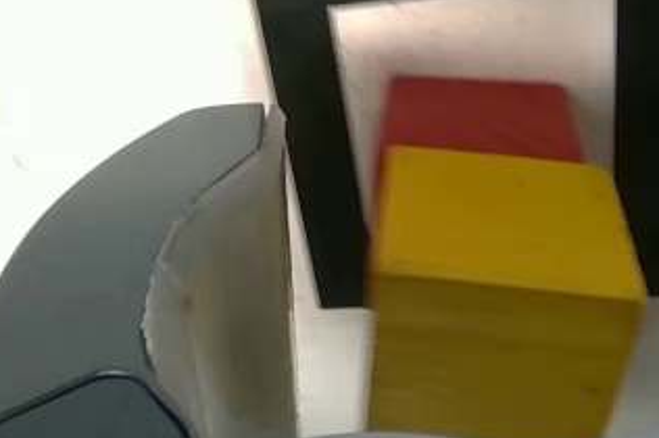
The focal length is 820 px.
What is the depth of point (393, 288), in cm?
13.0
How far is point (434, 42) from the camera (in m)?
0.187
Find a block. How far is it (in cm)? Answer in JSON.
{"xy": [472, 115], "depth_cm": 17.7}
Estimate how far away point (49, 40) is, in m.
0.205
